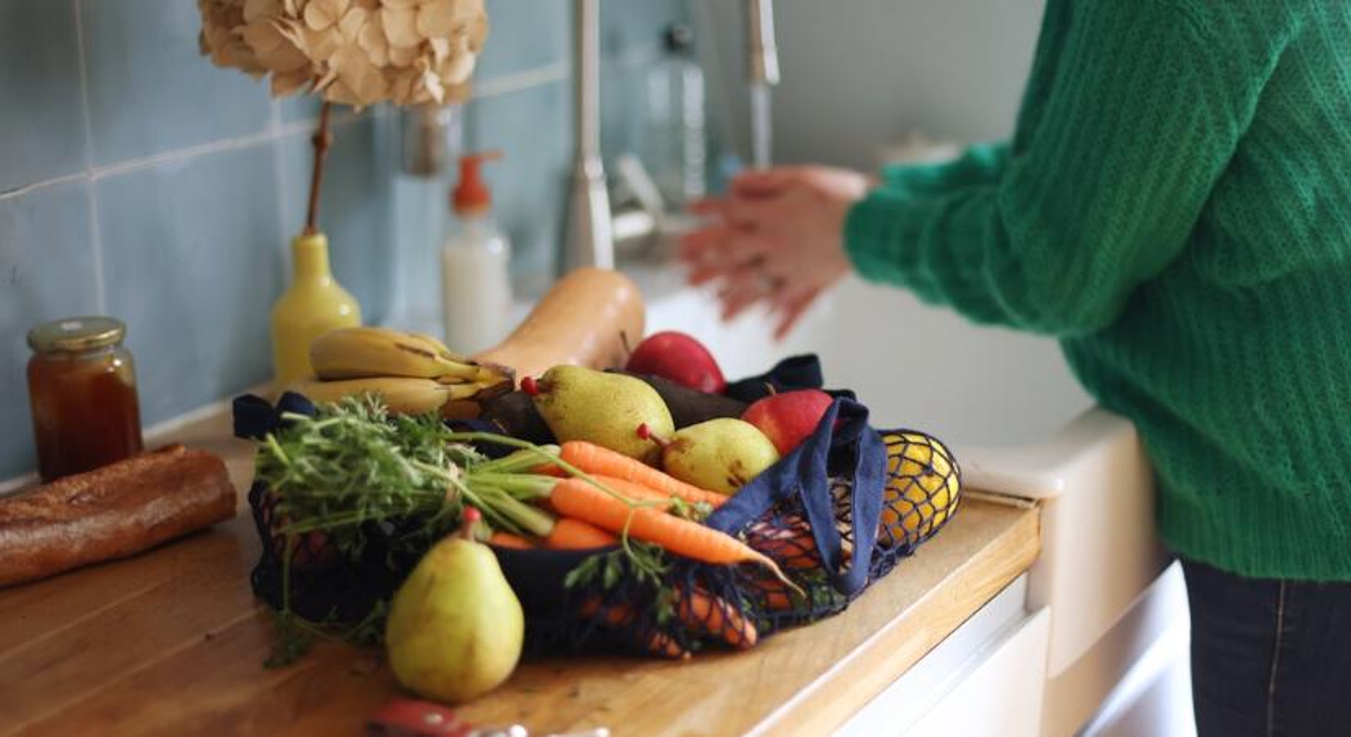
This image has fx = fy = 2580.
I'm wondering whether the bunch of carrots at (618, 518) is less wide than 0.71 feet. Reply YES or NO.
YES.
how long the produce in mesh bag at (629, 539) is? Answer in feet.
My estimate is 1.4 feet.
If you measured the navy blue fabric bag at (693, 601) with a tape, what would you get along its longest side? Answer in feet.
Approximately 1.4 feet.
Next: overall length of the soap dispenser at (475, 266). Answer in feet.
I'd put the soap dispenser at (475, 266) at 0.6 feet.
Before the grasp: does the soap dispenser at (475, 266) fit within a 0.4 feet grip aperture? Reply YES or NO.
YES.
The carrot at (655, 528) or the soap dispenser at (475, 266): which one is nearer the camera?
Should be the carrot.
